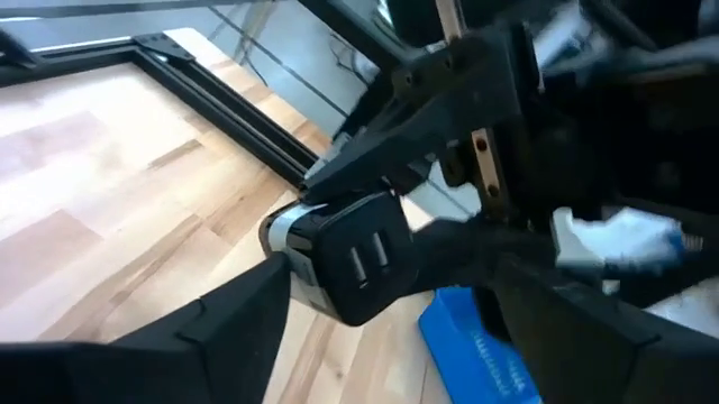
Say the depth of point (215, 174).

Around 44.3 centimetres.

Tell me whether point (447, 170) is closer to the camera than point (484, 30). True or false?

False.

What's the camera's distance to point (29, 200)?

Around 30.0 centimetres.

